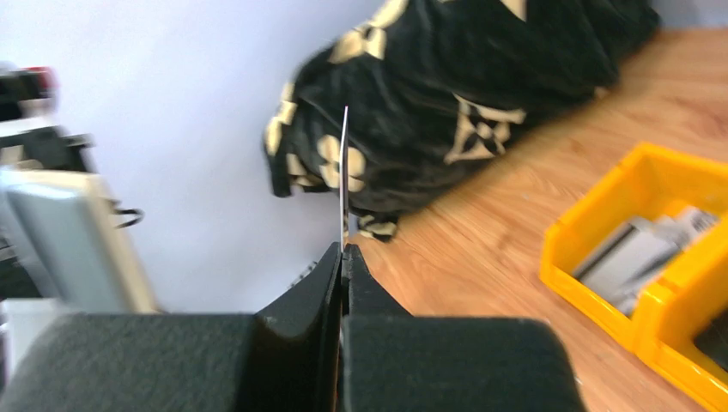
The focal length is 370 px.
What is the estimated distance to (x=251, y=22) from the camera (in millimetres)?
653

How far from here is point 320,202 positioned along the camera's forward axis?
82.0 centimetres

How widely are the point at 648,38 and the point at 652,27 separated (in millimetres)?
16

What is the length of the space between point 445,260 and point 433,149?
17.8 cm

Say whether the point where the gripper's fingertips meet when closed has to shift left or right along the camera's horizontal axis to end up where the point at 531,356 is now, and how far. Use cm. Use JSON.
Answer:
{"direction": "right", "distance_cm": 2.1}

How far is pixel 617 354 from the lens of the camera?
14.15 inches

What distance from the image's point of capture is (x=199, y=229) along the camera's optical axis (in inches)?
30.07

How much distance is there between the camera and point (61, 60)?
59.1 centimetres

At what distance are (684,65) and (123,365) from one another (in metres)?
0.704

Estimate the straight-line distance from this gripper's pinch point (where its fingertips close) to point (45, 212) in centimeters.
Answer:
16.9

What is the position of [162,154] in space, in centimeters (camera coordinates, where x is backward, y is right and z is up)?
(-68.9, -37.1, 9.2)

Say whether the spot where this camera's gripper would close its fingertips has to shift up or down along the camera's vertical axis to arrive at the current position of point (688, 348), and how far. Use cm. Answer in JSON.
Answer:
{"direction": "down", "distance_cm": 10.6}

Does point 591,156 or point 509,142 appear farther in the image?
point 509,142

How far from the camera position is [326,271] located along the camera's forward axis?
11.0 cm

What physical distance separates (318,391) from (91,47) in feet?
2.446

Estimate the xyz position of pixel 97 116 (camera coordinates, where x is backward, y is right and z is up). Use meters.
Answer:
(-0.635, -0.457, 0.152)

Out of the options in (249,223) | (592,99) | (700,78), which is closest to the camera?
(700,78)

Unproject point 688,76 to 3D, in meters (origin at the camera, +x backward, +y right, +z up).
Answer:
(-0.495, 0.444, 0.172)

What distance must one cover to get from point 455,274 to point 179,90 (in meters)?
0.570

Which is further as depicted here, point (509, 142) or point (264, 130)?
point (264, 130)

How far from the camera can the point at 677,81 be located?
502mm

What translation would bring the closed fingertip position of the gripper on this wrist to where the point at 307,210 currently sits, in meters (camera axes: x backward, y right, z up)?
(-0.671, -0.111, 0.004)

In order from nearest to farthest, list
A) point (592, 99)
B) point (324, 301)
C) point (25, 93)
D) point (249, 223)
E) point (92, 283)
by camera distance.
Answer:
1. point (324, 301)
2. point (92, 283)
3. point (25, 93)
4. point (592, 99)
5. point (249, 223)

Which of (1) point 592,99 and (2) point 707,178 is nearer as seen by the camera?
(2) point 707,178

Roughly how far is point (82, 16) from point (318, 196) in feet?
1.659

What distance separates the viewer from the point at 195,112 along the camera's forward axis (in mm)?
679

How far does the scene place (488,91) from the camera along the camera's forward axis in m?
0.534
